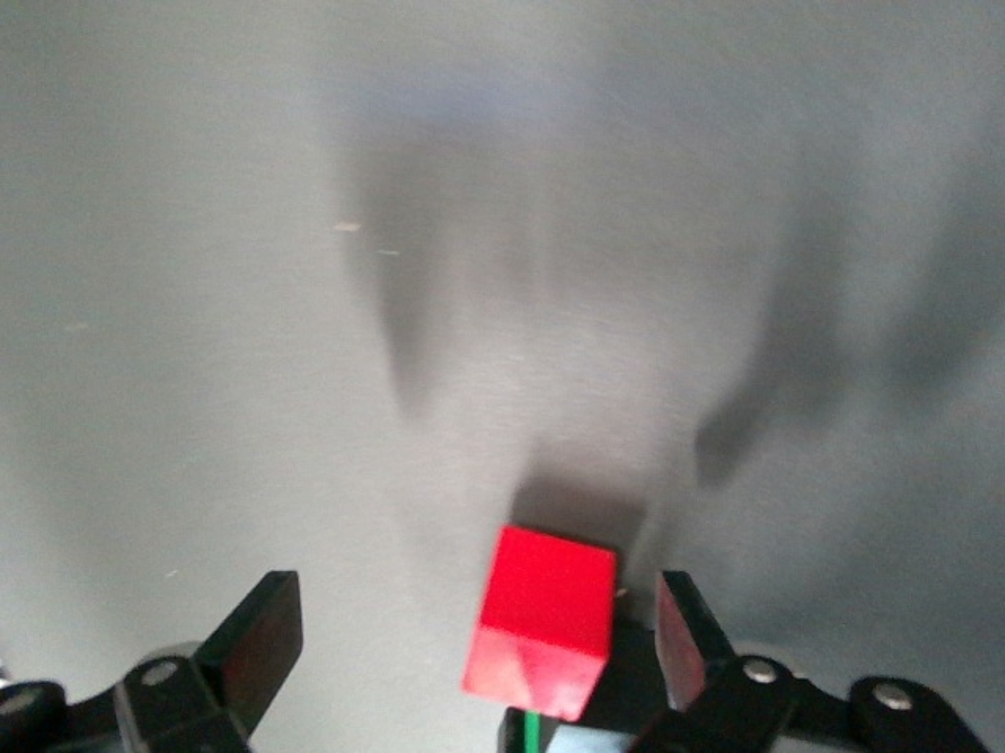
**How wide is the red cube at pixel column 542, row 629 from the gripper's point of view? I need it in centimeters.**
3.4 cm

